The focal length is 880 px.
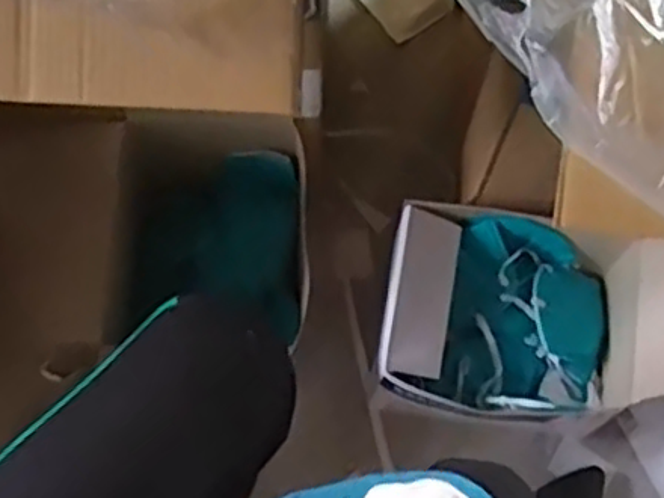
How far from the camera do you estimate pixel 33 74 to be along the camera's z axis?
25.30 inches

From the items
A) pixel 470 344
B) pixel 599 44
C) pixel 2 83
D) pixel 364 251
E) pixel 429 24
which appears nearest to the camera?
pixel 599 44

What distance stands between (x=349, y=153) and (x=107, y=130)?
356 mm

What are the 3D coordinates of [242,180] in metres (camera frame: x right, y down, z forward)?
(-0.106, -0.081, 1.044)

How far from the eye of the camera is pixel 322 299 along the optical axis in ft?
3.60

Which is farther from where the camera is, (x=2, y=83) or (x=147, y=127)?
(x=147, y=127)

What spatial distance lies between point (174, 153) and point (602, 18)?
58.9cm

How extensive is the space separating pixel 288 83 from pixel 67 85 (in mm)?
159

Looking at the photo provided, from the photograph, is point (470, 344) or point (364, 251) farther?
point (364, 251)

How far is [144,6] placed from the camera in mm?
630

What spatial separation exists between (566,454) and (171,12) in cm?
70.2

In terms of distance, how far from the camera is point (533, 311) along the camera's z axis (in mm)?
1003

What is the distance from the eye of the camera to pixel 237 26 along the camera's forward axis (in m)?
0.63

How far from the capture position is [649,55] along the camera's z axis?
55.2cm

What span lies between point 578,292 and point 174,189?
1.616ft

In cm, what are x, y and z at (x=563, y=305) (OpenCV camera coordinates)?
(27.0, 6.6, 102.0)

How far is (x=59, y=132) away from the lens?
1023mm

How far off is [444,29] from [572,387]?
549mm

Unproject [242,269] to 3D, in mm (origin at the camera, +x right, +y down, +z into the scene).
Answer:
(-107, 24, 1055)

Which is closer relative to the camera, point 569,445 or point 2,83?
point 2,83

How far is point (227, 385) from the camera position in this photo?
0.60 m

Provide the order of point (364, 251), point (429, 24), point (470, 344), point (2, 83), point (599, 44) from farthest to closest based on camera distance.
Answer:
point (429, 24), point (364, 251), point (470, 344), point (2, 83), point (599, 44)

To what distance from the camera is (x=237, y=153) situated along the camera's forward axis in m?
1.03
